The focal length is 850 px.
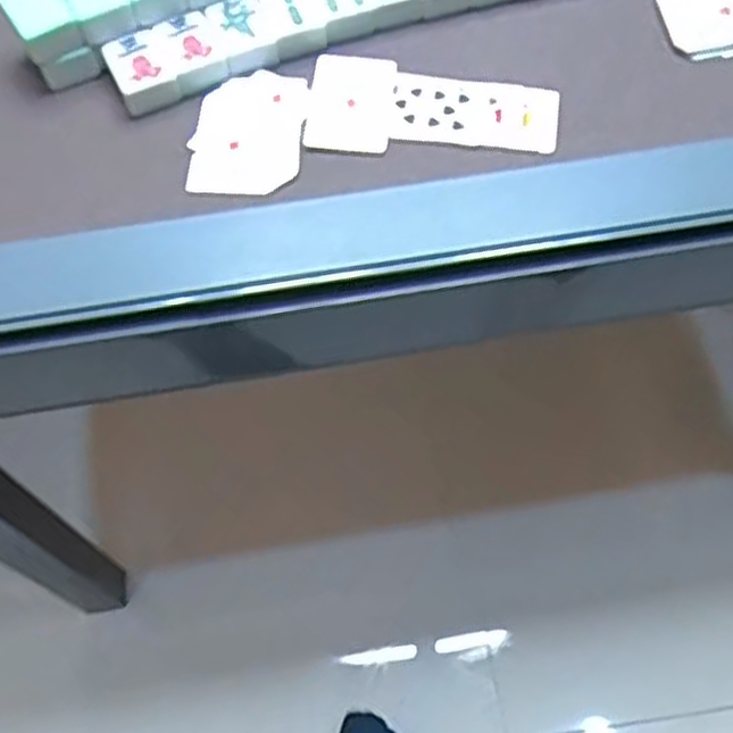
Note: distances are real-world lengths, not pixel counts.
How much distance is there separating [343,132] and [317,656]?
79.9cm

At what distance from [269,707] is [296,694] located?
0.038 m

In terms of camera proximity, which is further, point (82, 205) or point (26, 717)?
point (26, 717)

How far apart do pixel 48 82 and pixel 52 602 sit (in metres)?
0.841

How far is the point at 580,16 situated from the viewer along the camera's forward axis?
0.646 m

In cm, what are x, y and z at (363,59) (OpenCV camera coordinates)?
(-0.3, -23.0, 63.6)

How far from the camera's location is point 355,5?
0.637 meters

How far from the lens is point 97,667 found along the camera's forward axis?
1.197 metres

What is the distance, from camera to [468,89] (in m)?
0.622

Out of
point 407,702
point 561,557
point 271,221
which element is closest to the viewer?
point 271,221

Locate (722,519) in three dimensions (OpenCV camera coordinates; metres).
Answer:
(0.549, 0.237, 1.312)

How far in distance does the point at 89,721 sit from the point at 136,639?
12.1 centimetres

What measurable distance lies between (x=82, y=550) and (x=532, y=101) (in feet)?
2.479

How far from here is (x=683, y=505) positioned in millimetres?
1327

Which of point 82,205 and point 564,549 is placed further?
point 564,549

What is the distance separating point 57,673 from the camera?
1202 mm

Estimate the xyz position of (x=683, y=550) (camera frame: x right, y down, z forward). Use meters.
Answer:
(0.490, 0.284, 1.316)

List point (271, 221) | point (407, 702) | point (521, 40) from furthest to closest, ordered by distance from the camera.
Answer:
point (407, 702), point (521, 40), point (271, 221)

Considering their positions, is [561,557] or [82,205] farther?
[561,557]

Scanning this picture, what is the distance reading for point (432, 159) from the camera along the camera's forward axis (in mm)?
600

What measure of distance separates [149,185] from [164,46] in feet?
0.365

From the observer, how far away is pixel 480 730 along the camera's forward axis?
3.717 ft

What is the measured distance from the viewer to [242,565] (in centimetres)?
123.3
